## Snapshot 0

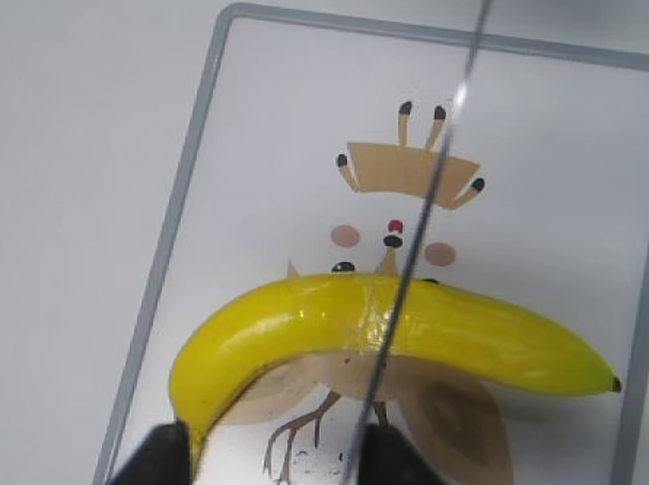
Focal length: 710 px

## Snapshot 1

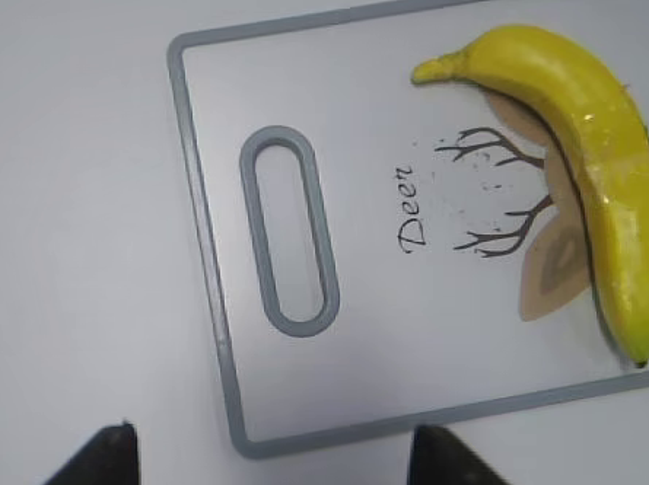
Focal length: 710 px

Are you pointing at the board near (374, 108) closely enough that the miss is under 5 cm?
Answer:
nope
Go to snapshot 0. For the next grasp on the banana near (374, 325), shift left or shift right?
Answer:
right
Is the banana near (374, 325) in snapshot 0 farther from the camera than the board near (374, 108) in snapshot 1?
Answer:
nope
